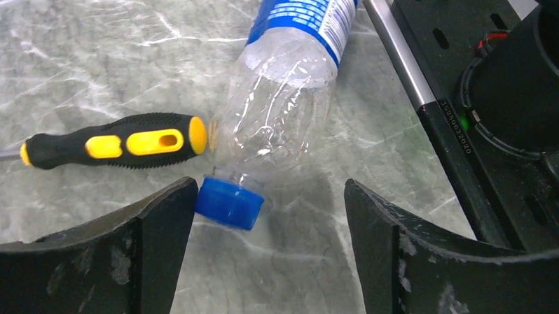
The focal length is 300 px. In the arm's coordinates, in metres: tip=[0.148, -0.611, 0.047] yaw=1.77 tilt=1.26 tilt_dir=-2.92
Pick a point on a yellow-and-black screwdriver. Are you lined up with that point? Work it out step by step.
Yellow-and-black screwdriver: pixel (126, 143)
Going straight down, the gripper lands at: (269, 183)
Offset right in the image ~ -0.075 m
Offset up in the image ~ 0.019 m
Image right, in the arm's axes = (cos(yaw), sin(yaw)) = (cos(1.77), sin(1.77)) = (-0.198, 0.980)
Image up, in the arm's axes = (-sin(yaw), cos(yaw)) = (-0.980, -0.198)
Move = offset right * image right + offset up * image up = -0.075 * (-0.198, 0.980) + 0.019 * (-0.980, -0.198) = (-0.004, -0.077) m
Goal = tip + move = (0.148, -0.611) + (-0.004, -0.077) = (0.144, -0.688) m
Distance to move = sqrt((-0.004)**2 + (-0.077)**2) = 0.077 m
Lined up (within 0.02 m)? 0.077 >= 0.02, so no
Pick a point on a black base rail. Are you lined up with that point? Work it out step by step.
Black base rail: pixel (434, 97)
Going straight down, the gripper lands at: (269, 183)
Offset right in the image ~ 0.097 m
Offset up in the image ~ 0.059 m
Image right, in the arm's axes = (cos(yaw), sin(yaw)) = (cos(1.77), sin(1.77)) = (-0.198, 0.980)
Image up, in the arm's axes = (-sin(yaw), cos(yaw)) = (-0.980, -0.198)
Move = offset right * image right + offset up * image up = 0.097 * (-0.198, 0.980) + 0.059 * (-0.980, -0.198) = (-0.077, 0.083) m
Goal = tip + move = (0.148, -0.611) + (-0.077, 0.083) = (0.071, -0.528) m
Distance to move = sqrt((-0.077)**2 + 0.083**2) = 0.113 m
Lined up (within 0.02 m)? 0.113 >= 0.02, so no
